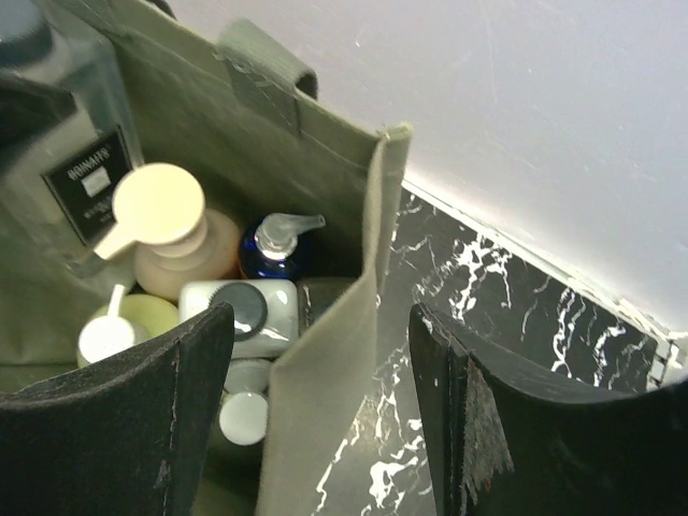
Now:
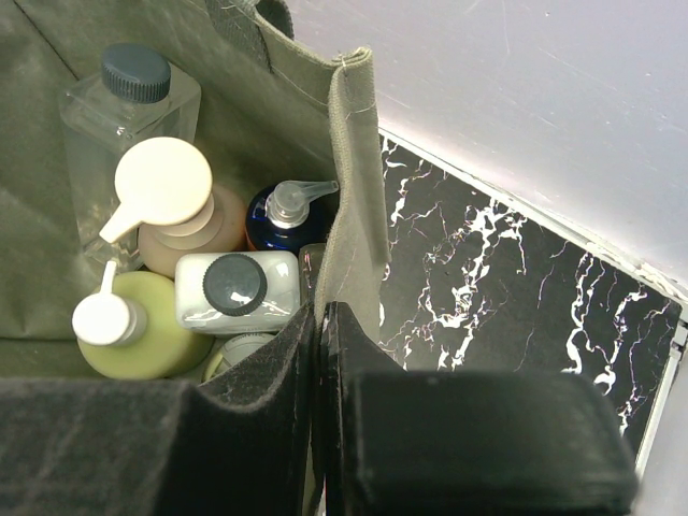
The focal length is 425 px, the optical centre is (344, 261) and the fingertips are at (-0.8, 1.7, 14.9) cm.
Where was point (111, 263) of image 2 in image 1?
[119, 287]
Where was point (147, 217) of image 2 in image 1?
[141, 237]
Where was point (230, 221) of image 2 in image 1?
[223, 247]
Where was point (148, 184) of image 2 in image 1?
[148, 208]
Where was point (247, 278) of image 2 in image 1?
[250, 306]
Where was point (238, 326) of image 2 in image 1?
[237, 351]
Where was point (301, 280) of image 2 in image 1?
[299, 308]
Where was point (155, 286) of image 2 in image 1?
[156, 309]
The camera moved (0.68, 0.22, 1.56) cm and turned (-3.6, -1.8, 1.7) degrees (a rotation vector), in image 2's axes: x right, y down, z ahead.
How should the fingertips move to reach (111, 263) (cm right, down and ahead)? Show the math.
Match in image 1: (119, 287)
Lens distortion: small
Corrected for the turn = (119, 287) rotated by (3.6, 1.8, -1.7) degrees = (137, 266)
Shift in x = 137 - 111 = 26 px
Pixels from centre = 137 - 344 = -207 px
Depth = (focal length * move right - pixels from centre * move ahead) / shift = (425 * 0.68 - (-207) * 1.56) / 26 = (289 - (-322.92)) / 26 = 611.92 / 26 = 23.5 cm
Right of the camera ≈ -13.1 cm
Down from the camera ≈ 0.1 cm
Offset = (right, down, depth) - fingertips = (-13.1, 0.1, 23.5) - (-0.8, 1.7, 14.9) = (-12.3, -1.6, 8.6) cm
Would closing now pinch that exact spot? no
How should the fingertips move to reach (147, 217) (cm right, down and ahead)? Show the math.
Match in image 1: (141, 237)
Lens distortion: small
Corrected for the turn = (141, 237) rotated by (3.6, 1.8, -1.7) degrees = (155, 216)
Shift in x = 155 - 147 = 8 px, too small to triangulate
Depth ≈ 21.3 cm
Right of the camera = (x - centre x) * depth / focal length = (147 - 344) * 21.3 / 425 = -9.9 cm
Down from the camera = (y - centre y) * depth / focal length = (217 - 261) * 21.3 / 425 = -2.2 cm
Offset = (right, down, depth) - fingertips = (-9.9, -2.2, 21.3) - (-0.8, 1.7, 14.9) = (-9.1, -3.9, 6.4) cm
Would closing now pinch that exact spot? no
